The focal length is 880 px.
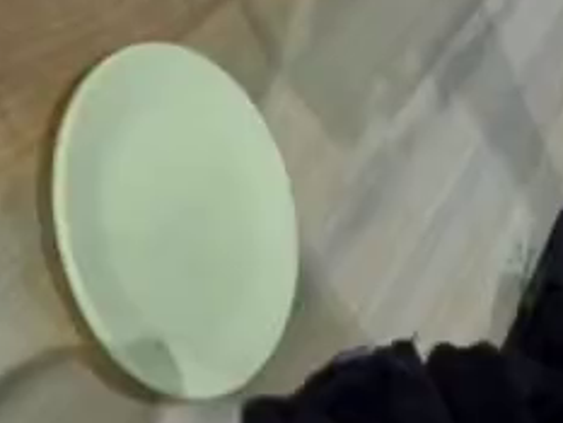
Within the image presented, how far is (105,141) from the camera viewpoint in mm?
263

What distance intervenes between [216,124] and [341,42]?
114mm

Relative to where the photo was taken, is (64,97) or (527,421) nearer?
(527,421)

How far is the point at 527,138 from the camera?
57.6 centimetres

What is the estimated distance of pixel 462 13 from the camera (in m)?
0.519

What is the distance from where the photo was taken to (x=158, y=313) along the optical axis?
0.889 ft

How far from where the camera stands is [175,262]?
281 millimetres

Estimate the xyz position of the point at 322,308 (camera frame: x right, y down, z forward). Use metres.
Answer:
(0.016, 0.039, 0.354)

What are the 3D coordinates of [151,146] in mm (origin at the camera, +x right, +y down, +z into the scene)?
(-42, -20, 281)

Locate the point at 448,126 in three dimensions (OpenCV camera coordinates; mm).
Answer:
(87, -44, 478)

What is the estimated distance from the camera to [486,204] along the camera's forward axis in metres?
0.506

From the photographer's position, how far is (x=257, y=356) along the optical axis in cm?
30.3

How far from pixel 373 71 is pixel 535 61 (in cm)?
22.8

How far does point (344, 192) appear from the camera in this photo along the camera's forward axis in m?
0.382

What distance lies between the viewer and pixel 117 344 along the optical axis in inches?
9.99

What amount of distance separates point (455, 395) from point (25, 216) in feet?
0.429

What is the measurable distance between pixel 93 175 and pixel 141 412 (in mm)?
73

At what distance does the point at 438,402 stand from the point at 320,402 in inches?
0.93

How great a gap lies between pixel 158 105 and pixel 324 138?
4.23 inches
